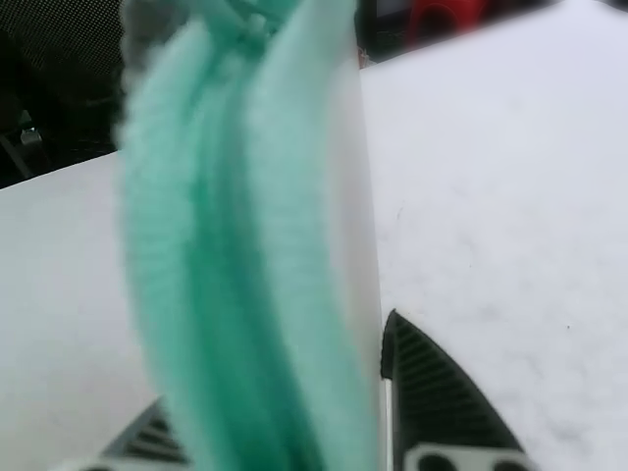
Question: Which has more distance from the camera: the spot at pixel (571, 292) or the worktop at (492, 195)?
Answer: The worktop at (492, 195)

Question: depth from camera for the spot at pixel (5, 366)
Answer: 0.286 m

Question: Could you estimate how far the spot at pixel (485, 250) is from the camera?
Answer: 0.317 m

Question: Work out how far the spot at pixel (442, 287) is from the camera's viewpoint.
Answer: 0.300 m

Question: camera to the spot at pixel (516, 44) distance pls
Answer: 0.552 m

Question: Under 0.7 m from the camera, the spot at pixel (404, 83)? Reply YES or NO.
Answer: YES

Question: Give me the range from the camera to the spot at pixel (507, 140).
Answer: 0.412 m

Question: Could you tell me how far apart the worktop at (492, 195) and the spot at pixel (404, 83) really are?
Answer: 0.205 m

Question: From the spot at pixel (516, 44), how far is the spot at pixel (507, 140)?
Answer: 0.217 m

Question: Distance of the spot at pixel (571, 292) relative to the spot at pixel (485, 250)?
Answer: 0.059 m

